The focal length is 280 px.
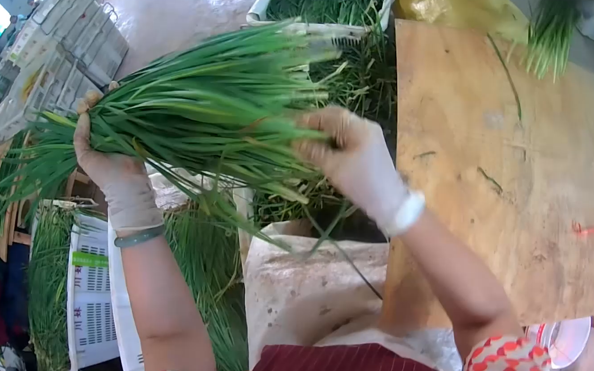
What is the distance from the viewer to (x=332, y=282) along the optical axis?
39.7 cm

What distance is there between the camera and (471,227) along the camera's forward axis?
347 mm

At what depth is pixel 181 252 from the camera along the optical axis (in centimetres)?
74.7

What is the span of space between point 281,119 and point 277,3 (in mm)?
876

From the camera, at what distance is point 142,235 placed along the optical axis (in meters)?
0.26

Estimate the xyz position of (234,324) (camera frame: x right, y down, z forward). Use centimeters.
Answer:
(-17.4, 37.1, 65.9)

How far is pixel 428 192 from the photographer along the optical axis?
379mm

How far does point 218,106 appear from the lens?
0.22 m

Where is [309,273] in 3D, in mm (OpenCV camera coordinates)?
(19, 140, 423)

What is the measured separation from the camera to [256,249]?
48.4cm

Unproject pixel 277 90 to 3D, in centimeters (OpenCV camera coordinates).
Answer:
(-2.3, -10.7, 29.8)

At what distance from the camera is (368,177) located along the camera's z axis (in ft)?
0.75

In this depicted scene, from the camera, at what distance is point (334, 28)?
2.345 feet

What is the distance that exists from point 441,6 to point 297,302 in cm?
83.1
